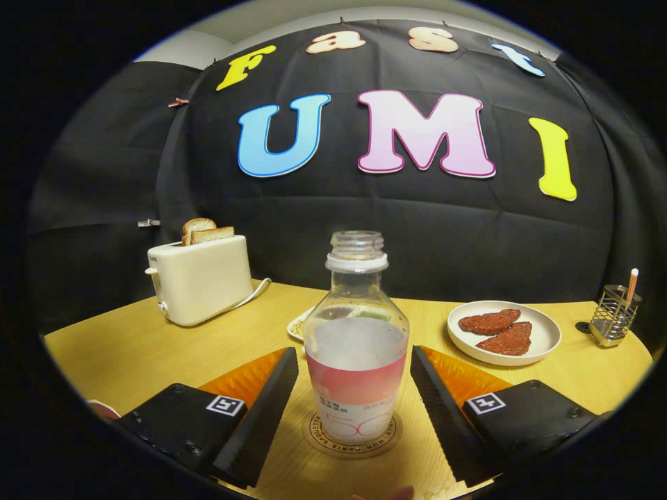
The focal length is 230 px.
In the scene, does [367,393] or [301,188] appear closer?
[367,393]

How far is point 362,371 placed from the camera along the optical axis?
9.9cm

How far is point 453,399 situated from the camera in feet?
0.227

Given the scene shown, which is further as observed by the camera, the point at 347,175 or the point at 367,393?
the point at 347,175

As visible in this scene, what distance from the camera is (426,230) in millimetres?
489

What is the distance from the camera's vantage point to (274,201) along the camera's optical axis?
608 mm

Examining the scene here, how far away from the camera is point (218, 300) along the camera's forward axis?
15.74 inches

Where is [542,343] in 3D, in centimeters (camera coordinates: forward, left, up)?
(20.9, -32.0, -16.6)

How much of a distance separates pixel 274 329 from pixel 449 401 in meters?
0.325

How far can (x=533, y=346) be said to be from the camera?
0.686ft

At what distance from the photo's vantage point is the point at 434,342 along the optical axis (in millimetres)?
290

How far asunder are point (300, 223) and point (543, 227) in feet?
2.104

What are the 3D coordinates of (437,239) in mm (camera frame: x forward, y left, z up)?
(484, -237, 30)

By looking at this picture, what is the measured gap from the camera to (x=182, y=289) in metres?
0.329

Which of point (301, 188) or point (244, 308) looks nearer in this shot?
point (244, 308)

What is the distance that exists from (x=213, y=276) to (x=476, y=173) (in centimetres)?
62.1

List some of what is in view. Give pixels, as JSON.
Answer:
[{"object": "round coaster", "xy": [353, 448]}, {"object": "worktop", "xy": [116, 353]}]

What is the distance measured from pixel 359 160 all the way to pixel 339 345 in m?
0.514
